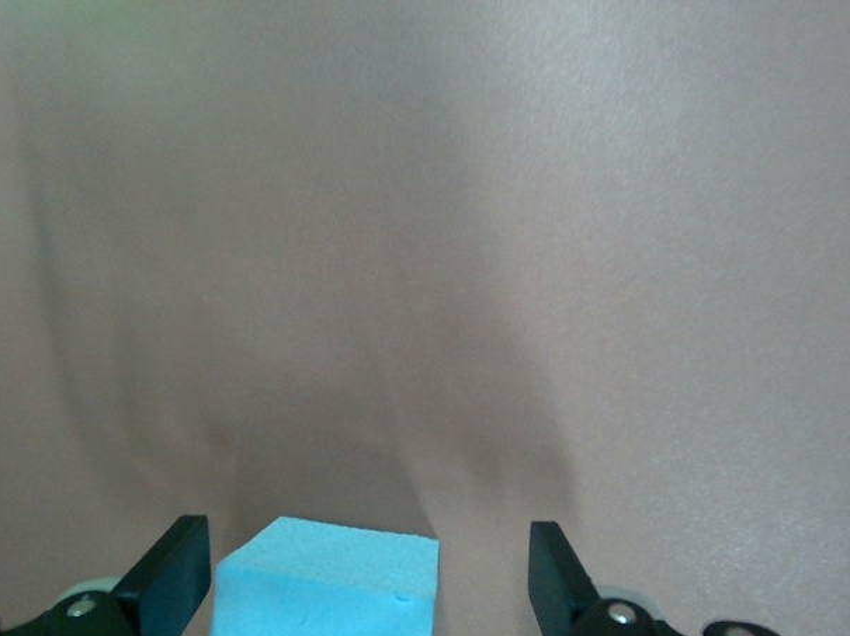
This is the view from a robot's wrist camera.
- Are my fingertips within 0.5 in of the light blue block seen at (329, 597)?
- no
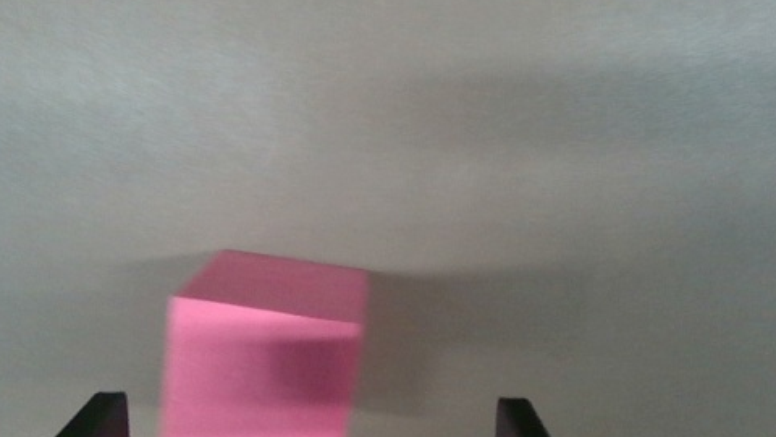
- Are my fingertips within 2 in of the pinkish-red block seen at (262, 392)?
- yes
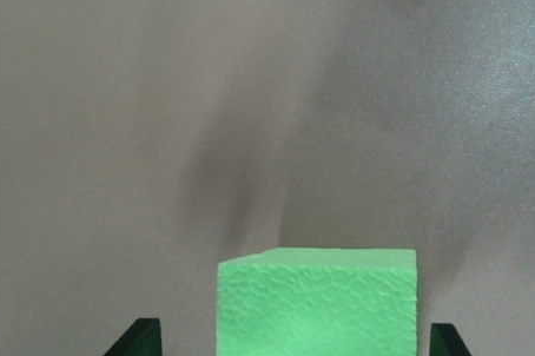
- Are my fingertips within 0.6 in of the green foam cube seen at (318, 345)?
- no
